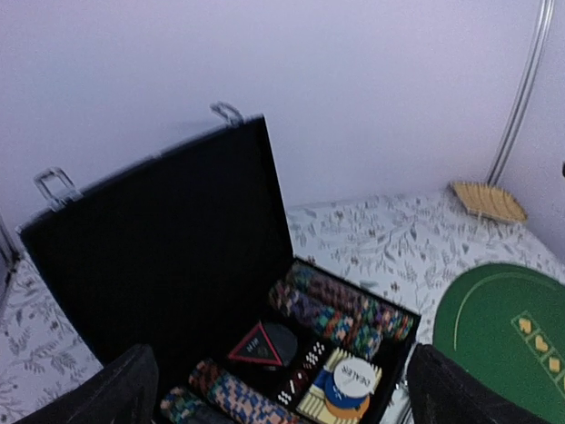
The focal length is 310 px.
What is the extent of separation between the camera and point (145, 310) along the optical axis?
0.262 m

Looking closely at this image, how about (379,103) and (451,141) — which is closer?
(379,103)

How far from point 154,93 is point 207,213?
0.214m

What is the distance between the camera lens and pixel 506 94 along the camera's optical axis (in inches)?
24.06

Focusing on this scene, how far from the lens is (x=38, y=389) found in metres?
0.252

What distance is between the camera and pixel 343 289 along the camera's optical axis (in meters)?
0.391

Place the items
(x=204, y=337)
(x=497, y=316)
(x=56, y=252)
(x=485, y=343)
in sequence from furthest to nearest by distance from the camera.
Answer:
(x=497, y=316), (x=485, y=343), (x=204, y=337), (x=56, y=252)

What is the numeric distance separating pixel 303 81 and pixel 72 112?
1.176 feet

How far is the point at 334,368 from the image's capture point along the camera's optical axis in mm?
312

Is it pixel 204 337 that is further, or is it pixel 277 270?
pixel 277 270

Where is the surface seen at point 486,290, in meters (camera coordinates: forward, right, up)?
(0.454, 0.360, -0.140)

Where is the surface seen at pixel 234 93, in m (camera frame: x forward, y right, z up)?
(0.439, -0.072, 0.177)

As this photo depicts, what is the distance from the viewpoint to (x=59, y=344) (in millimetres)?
308

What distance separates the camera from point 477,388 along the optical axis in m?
0.060

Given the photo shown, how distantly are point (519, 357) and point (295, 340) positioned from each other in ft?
1.153

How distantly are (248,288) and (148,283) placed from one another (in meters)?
0.149

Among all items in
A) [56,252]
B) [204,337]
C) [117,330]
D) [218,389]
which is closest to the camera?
[56,252]

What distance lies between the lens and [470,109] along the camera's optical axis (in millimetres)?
605

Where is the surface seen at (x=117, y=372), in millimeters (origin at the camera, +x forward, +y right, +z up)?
(71, -46, -46)

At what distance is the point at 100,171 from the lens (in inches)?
16.89

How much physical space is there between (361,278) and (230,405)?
0.287 metres

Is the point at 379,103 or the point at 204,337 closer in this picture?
the point at 204,337

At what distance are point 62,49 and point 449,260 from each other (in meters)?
0.714
